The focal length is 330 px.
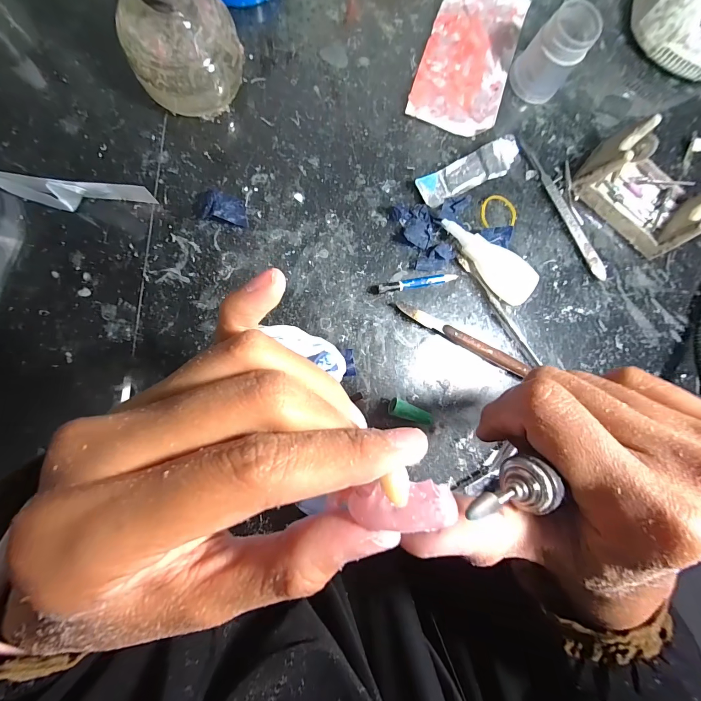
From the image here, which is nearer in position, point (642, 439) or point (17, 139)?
point (642, 439)

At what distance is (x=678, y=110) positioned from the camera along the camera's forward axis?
316mm

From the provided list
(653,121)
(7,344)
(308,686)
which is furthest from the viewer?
(653,121)

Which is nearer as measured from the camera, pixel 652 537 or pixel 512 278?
pixel 652 537

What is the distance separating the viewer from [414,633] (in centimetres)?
24.4

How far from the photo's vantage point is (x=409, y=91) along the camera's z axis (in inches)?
10.72

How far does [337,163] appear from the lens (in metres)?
0.26

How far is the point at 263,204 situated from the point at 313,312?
0.09 meters

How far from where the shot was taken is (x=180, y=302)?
24.0 cm

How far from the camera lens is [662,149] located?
1.005 feet

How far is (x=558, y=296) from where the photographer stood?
0.29 metres

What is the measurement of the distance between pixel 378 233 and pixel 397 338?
0.09 m

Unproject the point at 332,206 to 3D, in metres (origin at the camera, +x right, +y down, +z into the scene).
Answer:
(-0.014, -0.115, 0.260)

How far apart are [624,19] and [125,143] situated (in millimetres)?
453

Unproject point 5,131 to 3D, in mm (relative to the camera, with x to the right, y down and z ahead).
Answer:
(-247, -157, 225)

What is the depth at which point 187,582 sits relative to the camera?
3.42 inches

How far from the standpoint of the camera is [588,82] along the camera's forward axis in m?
0.30

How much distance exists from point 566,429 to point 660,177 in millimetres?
332

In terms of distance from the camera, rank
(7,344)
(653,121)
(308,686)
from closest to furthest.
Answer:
(308,686) → (7,344) → (653,121)

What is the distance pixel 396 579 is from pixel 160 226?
1.116 feet

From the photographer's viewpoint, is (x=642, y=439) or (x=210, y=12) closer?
(x=642, y=439)

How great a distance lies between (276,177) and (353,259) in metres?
0.09

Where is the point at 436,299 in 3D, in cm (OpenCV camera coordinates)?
(6.9, -4.2, 27.1)
